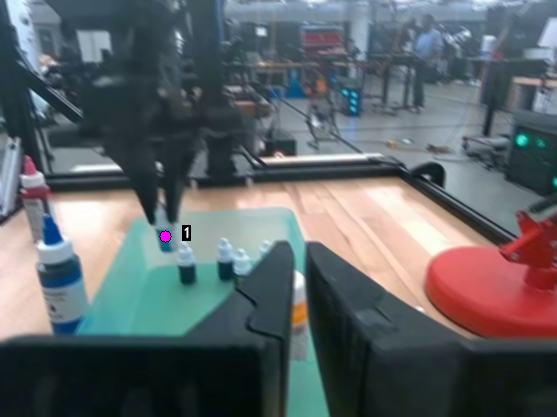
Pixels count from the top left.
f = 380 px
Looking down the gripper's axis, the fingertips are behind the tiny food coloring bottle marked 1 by 237 mm.
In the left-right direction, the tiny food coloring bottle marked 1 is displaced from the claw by 104 mm to the left.
